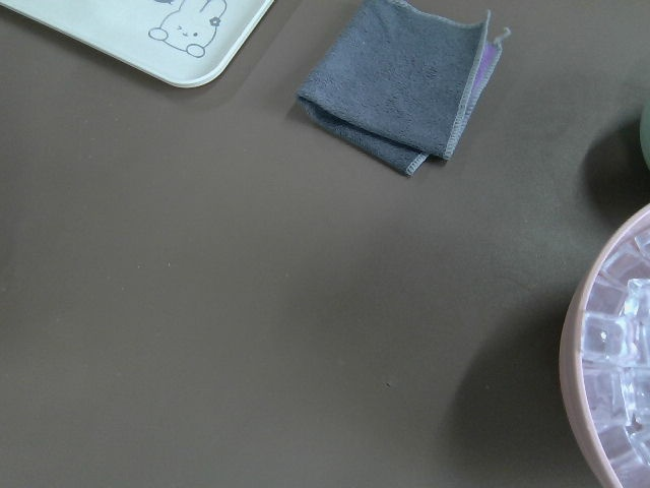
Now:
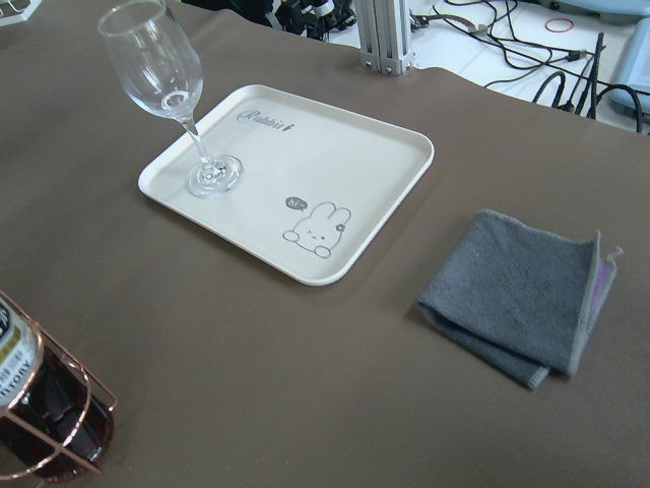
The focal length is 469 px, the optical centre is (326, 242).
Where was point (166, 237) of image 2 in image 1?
[9, 44]
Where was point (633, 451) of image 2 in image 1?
[496, 223]
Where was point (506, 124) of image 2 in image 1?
out of view
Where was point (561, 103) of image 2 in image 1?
out of view
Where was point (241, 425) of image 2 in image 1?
[119, 236]
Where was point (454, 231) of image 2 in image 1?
[341, 20]
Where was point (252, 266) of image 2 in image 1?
[116, 72]
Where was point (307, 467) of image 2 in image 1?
[190, 268]
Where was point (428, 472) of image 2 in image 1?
[308, 259]
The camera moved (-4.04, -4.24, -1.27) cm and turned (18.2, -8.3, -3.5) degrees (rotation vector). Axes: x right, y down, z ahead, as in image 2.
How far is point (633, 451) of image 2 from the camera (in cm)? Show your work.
Same point in image 1: (496, 223)
Lens distortion: small
Without the rotation = (496, 223) rotated by (-18.2, 8.3, 3.5) degrees = (584, 394)
Disparity in y = 394 - 451 = -57 px
Pixels from centre = 394 - 242 = 152 px
Depth = (focal length × move down - pixels from centre × move ahead) / disparity = (469 × (-4.24) - 152 × (-1.27)) / (-57) = (-1988.56 - (-193.04)) / (-57) = -1795.52 / (-57) = 31.5 cm
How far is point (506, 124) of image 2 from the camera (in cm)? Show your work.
Same point in image 1: out of view, so can't triangulate
Depth ≈ 52.3 cm
